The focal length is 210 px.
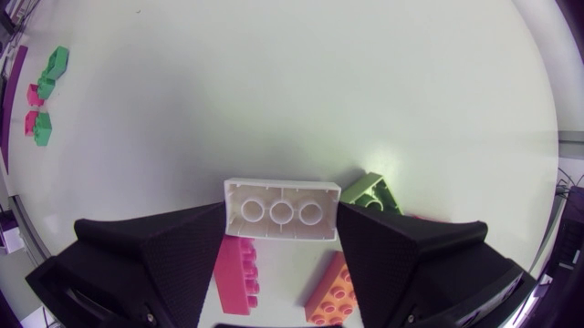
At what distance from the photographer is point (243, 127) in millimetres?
133

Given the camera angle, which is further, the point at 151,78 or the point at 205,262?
the point at 151,78

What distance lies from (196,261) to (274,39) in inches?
5.55

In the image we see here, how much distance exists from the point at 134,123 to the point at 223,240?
11.3 cm

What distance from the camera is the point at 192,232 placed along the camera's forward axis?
7.2 centimetres

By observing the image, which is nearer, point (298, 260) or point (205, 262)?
point (205, 262)

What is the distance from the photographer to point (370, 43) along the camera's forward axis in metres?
0.130

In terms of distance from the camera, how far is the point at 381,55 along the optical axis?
0.130 metres

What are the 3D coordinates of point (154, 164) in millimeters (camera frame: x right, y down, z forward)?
(-97, 8, 134)

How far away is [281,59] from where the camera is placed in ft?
0.428

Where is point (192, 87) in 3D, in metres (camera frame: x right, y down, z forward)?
(-0.064, -0.046, 0.131)

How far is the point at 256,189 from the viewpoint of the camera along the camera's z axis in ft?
0.398

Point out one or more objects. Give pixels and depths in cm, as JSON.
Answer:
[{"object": "long white brick", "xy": [277, 202], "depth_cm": 11.7}]

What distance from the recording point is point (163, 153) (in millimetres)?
133

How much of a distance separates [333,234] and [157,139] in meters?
0.138

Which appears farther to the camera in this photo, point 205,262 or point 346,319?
point 346,319

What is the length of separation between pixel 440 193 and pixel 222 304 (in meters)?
0.187

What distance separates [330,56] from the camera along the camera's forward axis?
0.130 metres
